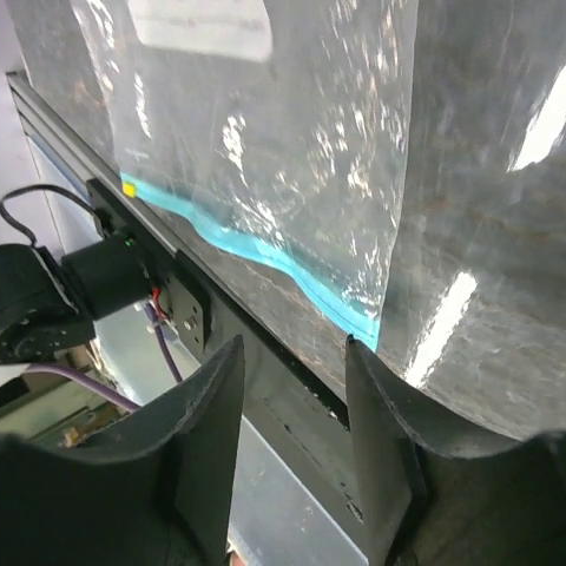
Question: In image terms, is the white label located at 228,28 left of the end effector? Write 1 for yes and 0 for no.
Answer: 1

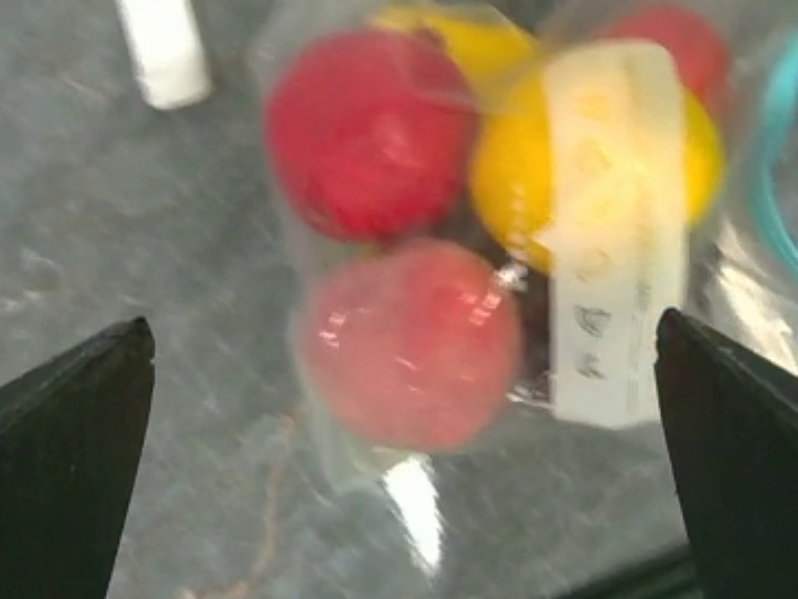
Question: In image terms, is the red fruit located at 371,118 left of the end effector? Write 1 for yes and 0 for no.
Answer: 1

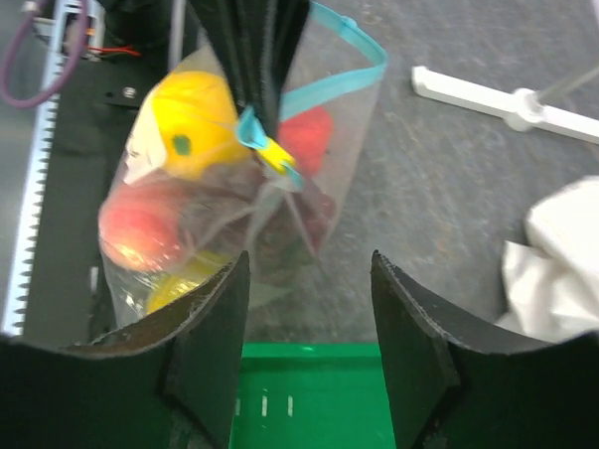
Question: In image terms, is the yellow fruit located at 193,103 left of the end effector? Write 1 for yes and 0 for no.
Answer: 1

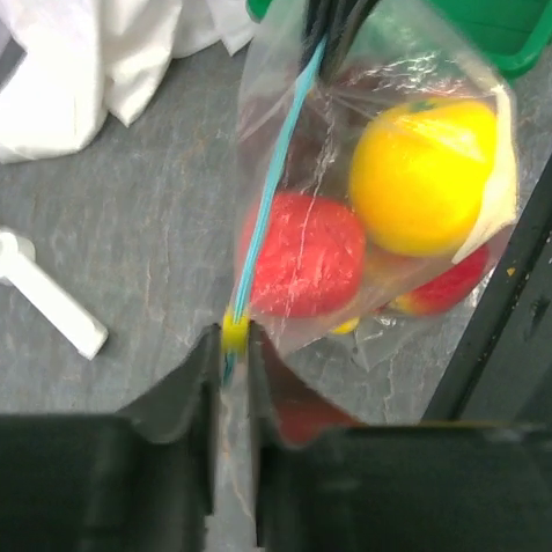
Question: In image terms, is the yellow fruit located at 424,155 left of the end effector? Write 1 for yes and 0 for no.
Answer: 0

